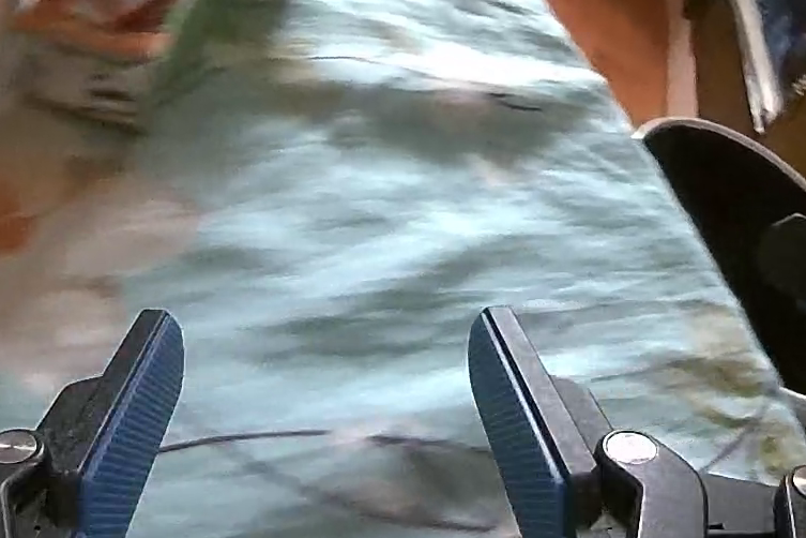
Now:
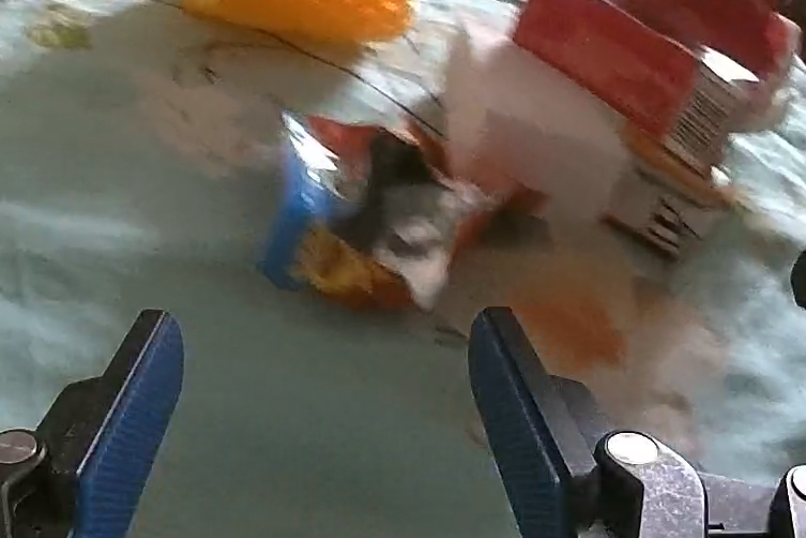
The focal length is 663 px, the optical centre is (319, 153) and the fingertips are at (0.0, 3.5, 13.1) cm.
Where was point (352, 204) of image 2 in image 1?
out of view
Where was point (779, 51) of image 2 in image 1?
out of view
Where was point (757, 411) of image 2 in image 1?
[238, 289]
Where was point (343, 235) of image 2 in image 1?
out of view
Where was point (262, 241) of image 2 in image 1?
out of view
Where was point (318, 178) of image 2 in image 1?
out of view
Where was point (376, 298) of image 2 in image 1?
out of view
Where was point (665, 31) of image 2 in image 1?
out of view
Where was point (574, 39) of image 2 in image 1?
out of view
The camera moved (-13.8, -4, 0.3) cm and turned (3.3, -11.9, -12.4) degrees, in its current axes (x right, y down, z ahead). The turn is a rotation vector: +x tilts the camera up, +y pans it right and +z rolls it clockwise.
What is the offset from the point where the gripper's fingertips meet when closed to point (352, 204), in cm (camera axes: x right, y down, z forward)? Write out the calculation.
In image 1: out of view, so can't triangulate
Depth by eye ≈ 16.4 cm
Right of the camera = (x − centre x) × depth / focal length = (352 − 319) × 16.4 / 663 = 0.8 cm
Down from the camera = (y − centre y) × depth / focal length = (204 − 153) × 16.4 / 663 = 1.3 cm
From the fingertips = (right, down, depth) − fingertips = (0.8, 1.3, 16.4) − (0.0, 3.5, 13.1) = (0.8, -2.2, 3.3) cm
If I closed now, would that point be between the fingertips? no
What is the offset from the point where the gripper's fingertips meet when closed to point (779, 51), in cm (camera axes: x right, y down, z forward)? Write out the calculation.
In image 1: out of view, so can't triangulate
Depth by eye ≈ 17.9 cm
Right of the camera ≈ 15.3 cm
Down from the camera ≈ -3.4 cm
From the fingertips = (right, down, depth) − fingertips = (15.3, -3.4, 17.9) − (0.0, 3.5, 13.1) = (15.3, -6.9, 4.8) cm
If I closed now, would that point be between the fingertips? no
